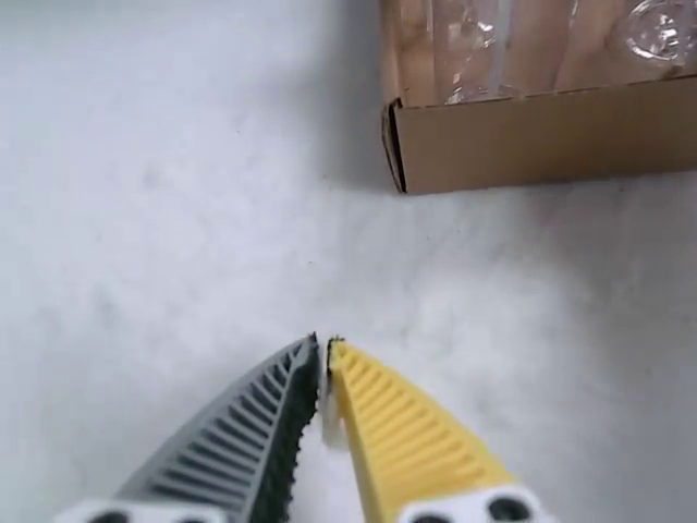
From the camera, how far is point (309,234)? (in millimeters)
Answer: 199mm.
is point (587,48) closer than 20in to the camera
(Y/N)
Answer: Y.
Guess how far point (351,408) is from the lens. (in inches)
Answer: 4.3in.
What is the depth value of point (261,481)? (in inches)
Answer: 3.4in.
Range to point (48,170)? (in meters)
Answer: 0.244m.
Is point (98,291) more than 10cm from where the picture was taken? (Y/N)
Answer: Y.
